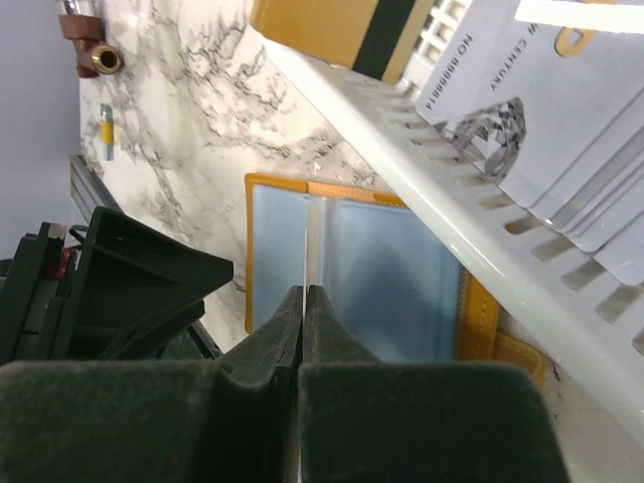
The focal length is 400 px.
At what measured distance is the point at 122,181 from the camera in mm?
438

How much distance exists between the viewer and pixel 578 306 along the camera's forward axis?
89 millimetres

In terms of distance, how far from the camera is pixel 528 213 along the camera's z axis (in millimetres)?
113

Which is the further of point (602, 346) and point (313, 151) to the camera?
point (313, 151)

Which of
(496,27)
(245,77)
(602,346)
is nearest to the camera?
(602,346)

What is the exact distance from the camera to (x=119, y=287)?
0.19m

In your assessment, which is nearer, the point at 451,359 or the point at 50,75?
the point at 451,359

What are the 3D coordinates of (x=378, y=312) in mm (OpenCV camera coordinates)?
(24, 30, 174)

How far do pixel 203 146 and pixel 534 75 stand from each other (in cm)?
23.0

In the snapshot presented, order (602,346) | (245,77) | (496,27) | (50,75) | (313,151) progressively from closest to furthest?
(602,346), (496,27), (313,151), (245,77), (50,75)

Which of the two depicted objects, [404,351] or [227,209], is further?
[227,209]

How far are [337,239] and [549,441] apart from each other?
6.26 inches

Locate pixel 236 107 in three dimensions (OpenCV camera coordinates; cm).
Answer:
(-5.4, -8.4, 24.3)

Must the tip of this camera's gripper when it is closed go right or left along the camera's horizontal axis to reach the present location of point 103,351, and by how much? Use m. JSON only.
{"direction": "left", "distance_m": 0.085}

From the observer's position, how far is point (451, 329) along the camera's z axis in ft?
0.48

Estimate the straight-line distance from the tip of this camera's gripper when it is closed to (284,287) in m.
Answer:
0.08

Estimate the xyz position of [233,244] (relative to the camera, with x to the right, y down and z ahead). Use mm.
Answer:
(-62, 0, 270)

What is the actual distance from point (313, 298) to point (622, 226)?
87 millimetres

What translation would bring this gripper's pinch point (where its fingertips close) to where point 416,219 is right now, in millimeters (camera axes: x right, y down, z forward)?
(42, -29, 5)

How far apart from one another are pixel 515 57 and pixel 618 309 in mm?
72

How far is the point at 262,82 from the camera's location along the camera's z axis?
0.22 m

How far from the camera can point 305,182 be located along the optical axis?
0.20 meters

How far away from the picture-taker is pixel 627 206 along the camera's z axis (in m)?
0.10

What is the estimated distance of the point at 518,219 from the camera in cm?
11.0

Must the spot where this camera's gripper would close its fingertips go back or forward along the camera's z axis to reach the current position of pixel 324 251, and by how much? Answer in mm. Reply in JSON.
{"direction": "forward", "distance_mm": 47}

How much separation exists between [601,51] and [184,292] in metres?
0.19

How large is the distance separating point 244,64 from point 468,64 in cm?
15.4
